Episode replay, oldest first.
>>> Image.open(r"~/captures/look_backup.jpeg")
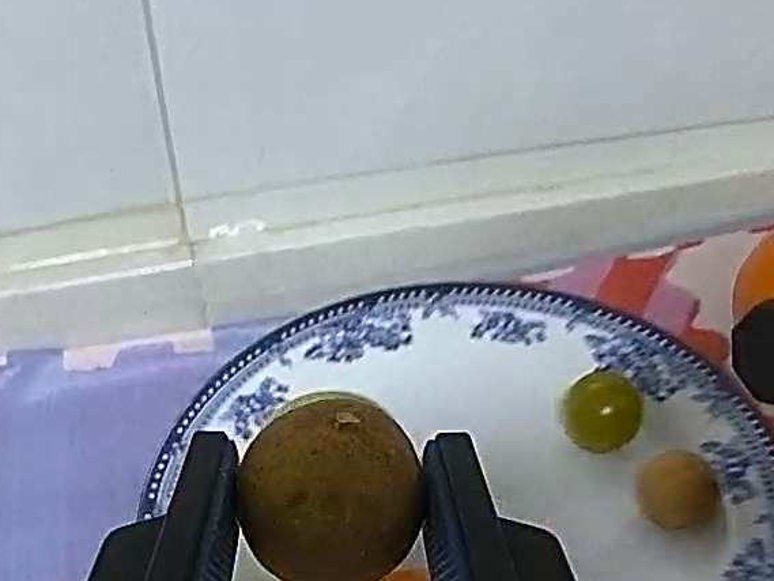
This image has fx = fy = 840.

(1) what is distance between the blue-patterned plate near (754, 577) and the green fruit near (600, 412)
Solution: Best guess: 7.9 centimeters.
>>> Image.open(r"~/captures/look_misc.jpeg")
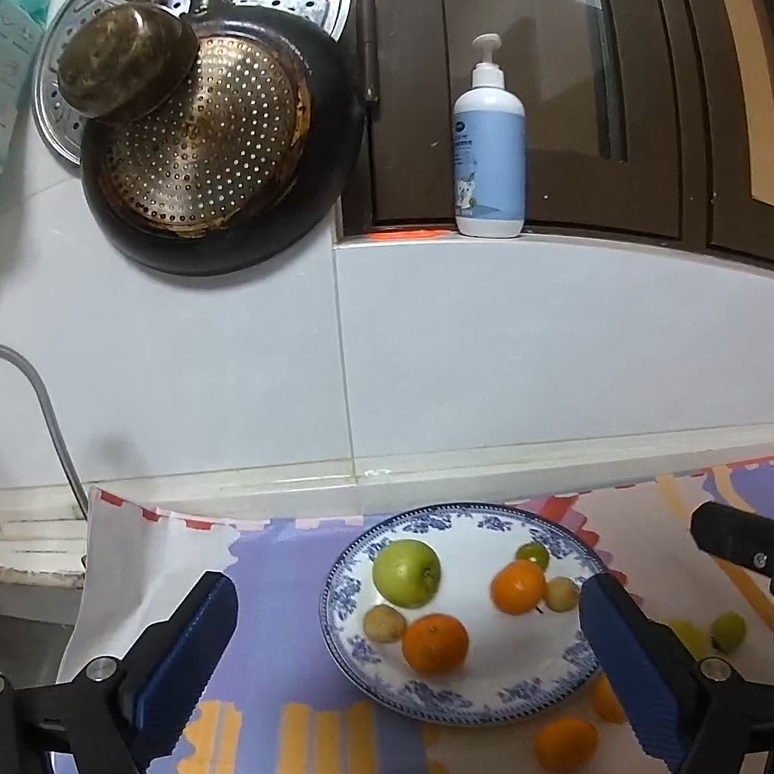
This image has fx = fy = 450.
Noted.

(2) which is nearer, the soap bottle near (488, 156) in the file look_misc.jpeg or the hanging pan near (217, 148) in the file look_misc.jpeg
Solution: The closer one is the hanging pan.
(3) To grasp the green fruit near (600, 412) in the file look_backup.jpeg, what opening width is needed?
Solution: Something like 2.8 centimeters.
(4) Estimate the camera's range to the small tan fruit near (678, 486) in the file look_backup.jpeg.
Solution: Roughly 24.0 centimeters.
